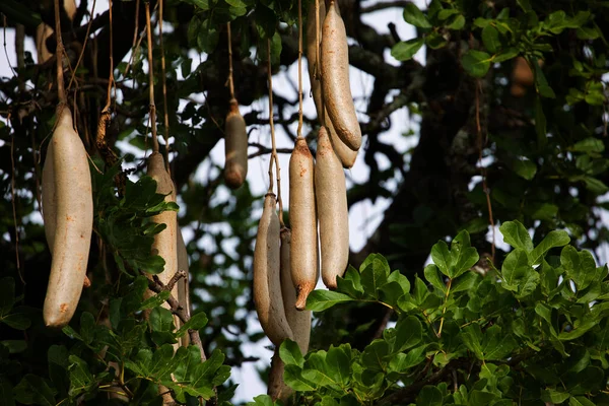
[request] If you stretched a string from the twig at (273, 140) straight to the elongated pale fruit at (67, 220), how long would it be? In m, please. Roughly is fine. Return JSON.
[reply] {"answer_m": 0.6}
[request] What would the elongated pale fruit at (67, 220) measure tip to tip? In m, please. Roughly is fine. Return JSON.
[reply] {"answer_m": 0.4}
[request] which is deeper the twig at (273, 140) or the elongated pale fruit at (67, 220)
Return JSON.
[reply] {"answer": "twig"}
